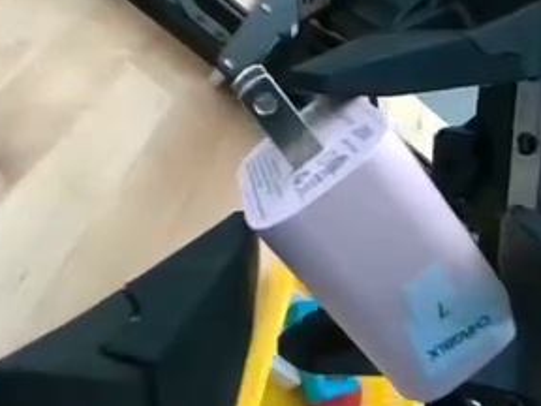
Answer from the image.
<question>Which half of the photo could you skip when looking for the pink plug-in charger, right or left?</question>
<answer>Left</answer>
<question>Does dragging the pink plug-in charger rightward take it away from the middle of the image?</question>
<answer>Yes</answer>
